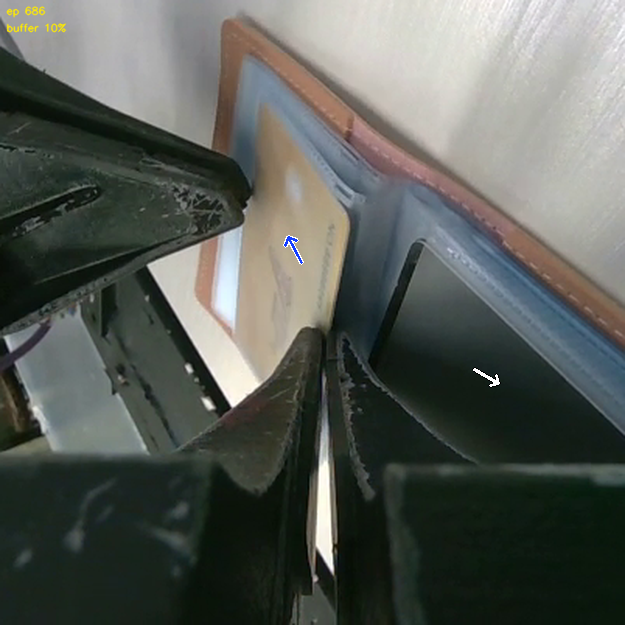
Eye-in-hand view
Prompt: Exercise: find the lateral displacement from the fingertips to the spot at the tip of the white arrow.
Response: right 33 millimeters

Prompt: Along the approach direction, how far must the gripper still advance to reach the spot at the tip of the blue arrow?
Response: ~22 millimeters

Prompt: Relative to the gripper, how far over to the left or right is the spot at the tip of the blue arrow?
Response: left 10 millimeters

